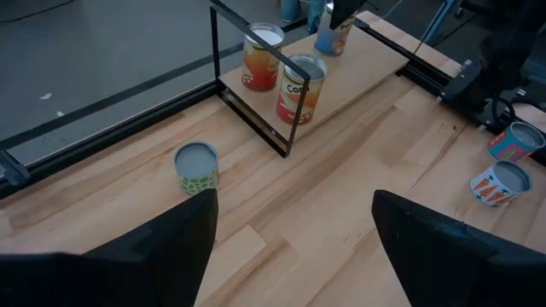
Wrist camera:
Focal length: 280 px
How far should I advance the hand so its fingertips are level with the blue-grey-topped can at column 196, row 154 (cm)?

around 29.3 cm

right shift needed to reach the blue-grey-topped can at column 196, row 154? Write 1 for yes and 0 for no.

0

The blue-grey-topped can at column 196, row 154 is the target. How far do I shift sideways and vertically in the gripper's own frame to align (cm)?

12.8 cm left, 8.4 cm down

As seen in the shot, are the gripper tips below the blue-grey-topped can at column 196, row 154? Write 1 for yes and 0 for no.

1

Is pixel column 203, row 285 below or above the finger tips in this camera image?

below

